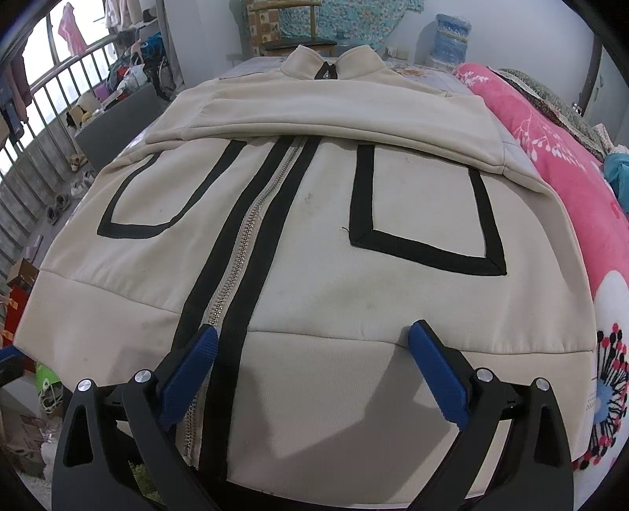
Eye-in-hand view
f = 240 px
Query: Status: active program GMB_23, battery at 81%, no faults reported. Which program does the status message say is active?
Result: The active program is GMB_23.
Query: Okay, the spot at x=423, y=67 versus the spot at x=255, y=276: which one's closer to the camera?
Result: spot at x=255, y=276
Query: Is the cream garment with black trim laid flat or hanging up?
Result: Laid flat
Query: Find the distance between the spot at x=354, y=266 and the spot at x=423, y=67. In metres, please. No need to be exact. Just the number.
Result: 0.64
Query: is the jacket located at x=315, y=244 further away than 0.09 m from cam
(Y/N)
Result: Y.
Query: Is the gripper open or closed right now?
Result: Open
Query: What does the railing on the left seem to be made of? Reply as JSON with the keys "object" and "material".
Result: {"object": "railing", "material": "metal"}
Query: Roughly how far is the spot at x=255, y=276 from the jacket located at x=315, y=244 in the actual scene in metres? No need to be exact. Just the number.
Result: 0.04
